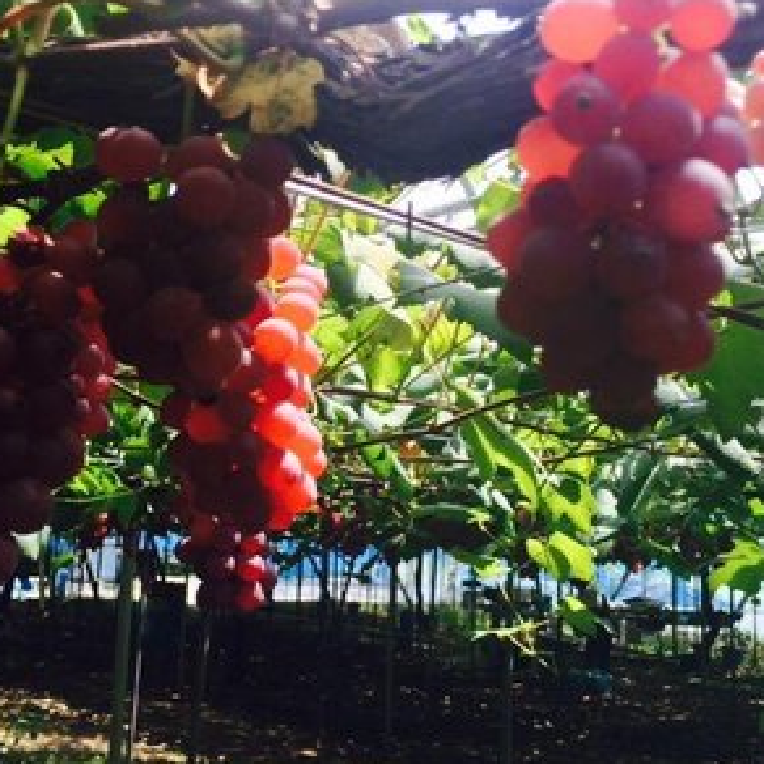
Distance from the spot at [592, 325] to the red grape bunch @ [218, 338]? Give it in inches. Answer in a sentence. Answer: Between the red grape bunch @ [218, 338] and the spot at [592, 325], the distance is 7.3 inches.
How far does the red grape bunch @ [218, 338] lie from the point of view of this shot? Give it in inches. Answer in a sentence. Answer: The picture puts the red grape bunch @ [218, 338] at a depth of 29.9 inches.
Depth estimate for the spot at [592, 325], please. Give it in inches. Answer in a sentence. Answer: The camera is separated from the spot at [592, 325] by 25.1 inches.
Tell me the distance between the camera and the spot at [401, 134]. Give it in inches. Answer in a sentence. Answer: The z-distance from the camera to the spot at [401, 134] is 30.9 inches.
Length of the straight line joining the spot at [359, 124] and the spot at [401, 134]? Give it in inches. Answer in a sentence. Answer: distance from the spot at [359, 124] to the spot at [401, 134] is roughly 0.8 inches
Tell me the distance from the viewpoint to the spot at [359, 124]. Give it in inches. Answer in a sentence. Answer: The spot at [359, 124] sits 31.1 inches from the camera.
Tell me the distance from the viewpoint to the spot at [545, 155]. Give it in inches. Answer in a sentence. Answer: In this image, the depth of the spot at [545, 155] is roughly 25.4 inches.
